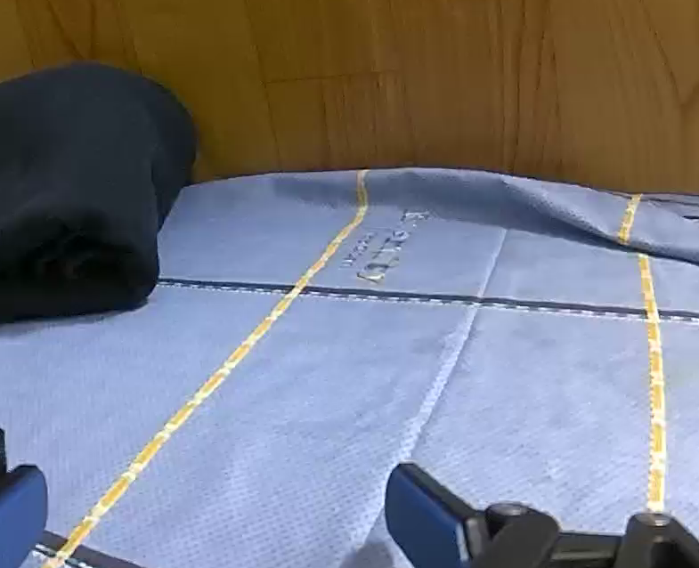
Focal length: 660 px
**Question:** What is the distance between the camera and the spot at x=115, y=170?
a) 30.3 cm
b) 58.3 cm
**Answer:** a)

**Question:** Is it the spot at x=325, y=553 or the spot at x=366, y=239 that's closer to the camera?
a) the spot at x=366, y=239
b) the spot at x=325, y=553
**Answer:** b)

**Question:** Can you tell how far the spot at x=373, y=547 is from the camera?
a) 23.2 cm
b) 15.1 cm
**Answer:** b)

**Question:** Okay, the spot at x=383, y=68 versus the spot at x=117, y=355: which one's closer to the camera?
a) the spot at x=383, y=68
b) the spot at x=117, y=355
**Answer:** b)

